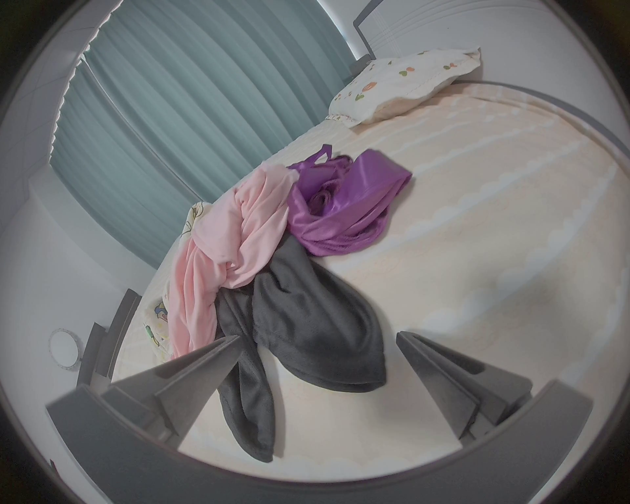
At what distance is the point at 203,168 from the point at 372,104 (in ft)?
4.815

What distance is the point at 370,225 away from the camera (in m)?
0.144

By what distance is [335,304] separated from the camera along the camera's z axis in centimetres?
11.6

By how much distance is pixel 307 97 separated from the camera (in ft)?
3.144

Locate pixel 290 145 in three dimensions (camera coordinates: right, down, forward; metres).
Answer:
(-0.128, -0.558, 0.799)

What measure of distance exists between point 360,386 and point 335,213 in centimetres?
12.6

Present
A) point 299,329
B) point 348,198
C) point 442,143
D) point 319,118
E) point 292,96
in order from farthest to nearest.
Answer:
point 319,118 → point 292,96 → point 442,143 → point 348,198 → point 299,329

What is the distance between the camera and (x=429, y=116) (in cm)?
25.2

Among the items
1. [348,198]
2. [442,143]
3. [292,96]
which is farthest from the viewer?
[292,96]

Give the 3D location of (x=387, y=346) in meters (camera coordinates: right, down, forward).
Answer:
(0.046, 0.060, 0.094)

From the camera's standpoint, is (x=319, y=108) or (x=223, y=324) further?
(x=319, y=108)

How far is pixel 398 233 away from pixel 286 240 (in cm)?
10.3

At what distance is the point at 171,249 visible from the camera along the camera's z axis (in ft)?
3.544

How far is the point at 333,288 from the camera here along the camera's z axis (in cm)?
13.1

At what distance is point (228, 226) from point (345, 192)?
0.113 m

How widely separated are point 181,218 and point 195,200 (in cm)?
33.3

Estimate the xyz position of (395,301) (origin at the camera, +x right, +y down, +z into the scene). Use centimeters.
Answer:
(5.7, 3.4, 10.9)

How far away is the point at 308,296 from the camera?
0.129 metres

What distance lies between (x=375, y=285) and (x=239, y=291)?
131mm

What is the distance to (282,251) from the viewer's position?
0.518ft

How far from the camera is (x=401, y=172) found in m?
0.140

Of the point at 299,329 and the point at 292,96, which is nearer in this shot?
the point at 299,329

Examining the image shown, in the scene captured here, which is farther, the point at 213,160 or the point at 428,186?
the point at 213,160
